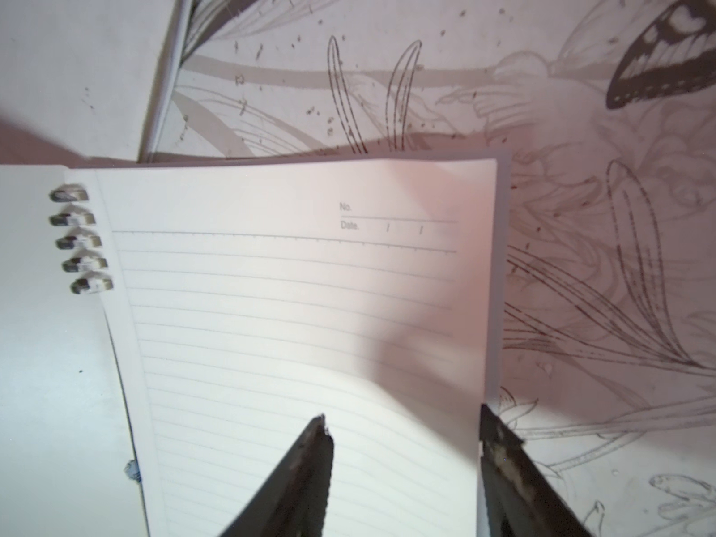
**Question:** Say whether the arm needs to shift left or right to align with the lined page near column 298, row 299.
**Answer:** left

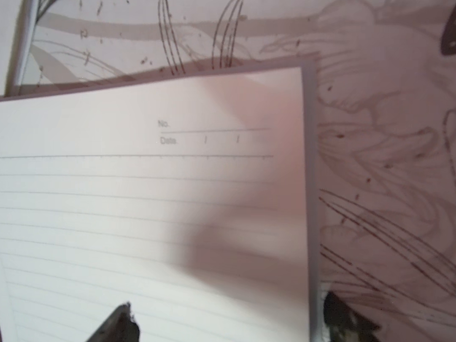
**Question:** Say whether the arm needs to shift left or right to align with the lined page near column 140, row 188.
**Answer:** left

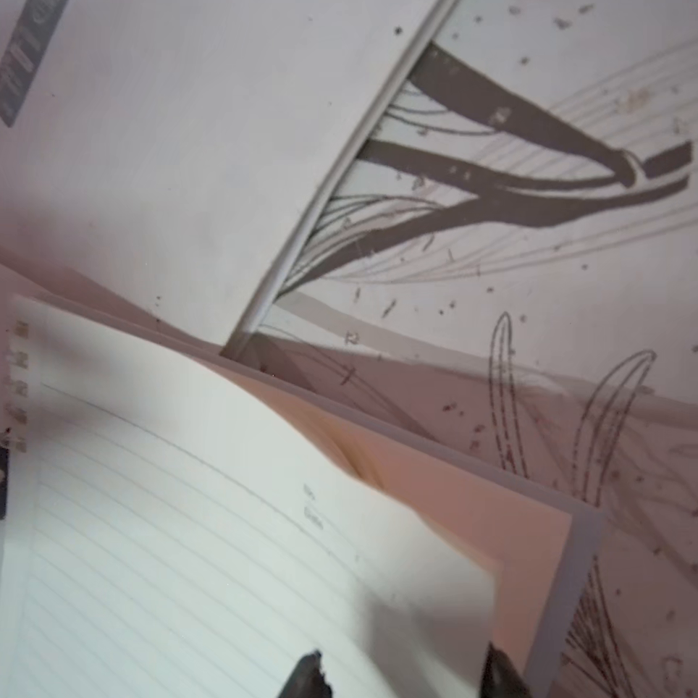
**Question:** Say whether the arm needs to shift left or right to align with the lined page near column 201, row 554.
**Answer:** left

